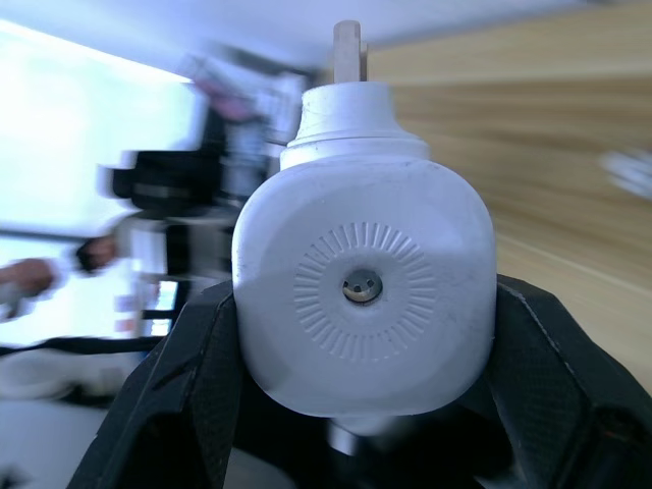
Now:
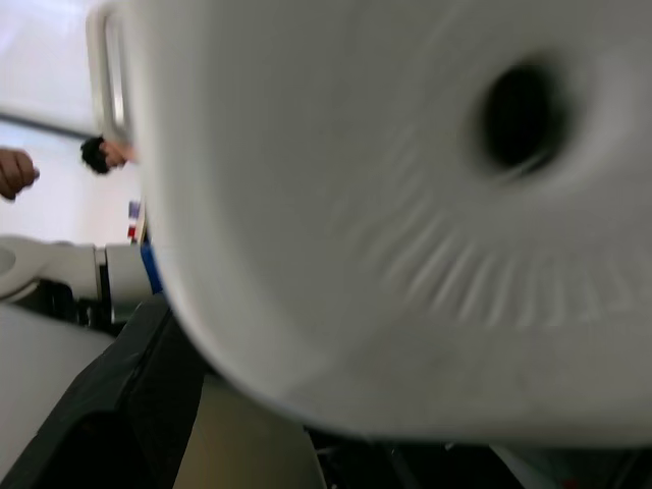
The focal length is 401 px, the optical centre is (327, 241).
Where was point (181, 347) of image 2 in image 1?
on the gripper
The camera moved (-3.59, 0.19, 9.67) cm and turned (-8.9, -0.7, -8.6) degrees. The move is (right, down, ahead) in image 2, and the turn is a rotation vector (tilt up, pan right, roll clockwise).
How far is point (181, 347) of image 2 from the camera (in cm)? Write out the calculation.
In image 1: it moves with the camera, so can't triangulate
Depth ≈ 7.6 cm
